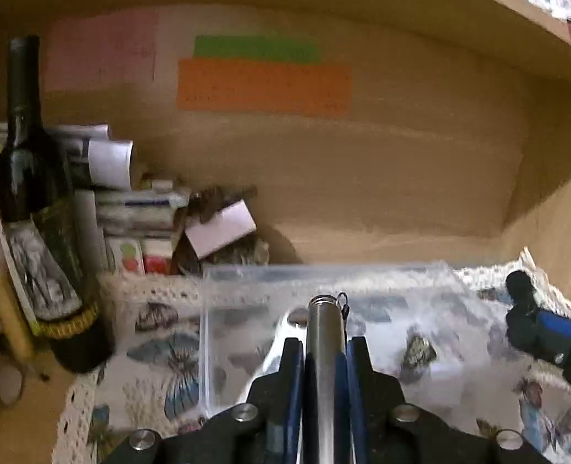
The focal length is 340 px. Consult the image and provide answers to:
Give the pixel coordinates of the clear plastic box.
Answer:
[239,287]

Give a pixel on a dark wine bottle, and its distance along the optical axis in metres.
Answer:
[38,216], 0.197 metres

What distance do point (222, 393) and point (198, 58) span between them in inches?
13.47

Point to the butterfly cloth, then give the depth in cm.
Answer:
(151, 386), 25.1 cm

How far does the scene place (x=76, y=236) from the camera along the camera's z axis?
0.238m

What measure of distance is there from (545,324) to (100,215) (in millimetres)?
350

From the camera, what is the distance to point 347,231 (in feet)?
1.527

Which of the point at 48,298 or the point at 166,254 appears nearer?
the point at 48,298

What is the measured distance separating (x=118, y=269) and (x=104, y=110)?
0.621 ft

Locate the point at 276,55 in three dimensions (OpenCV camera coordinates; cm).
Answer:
(-1.5, -20.2, 34.9)

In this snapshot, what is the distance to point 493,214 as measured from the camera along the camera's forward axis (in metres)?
0.491

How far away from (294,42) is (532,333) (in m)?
0.362

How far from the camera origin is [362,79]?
37.5 centimetres

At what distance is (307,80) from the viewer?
368 millimetres

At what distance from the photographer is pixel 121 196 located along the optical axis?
29.4 centimetres

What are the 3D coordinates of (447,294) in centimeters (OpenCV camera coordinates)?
(21.7, 8.2, 41.1)

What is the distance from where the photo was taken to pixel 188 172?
0.395 meters

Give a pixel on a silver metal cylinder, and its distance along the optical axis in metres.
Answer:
(327, 403), 0.097 metres

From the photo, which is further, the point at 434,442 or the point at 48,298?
the point at 48,298

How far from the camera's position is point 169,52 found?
1.074 ft

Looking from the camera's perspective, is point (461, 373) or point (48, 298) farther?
point (461, 373)
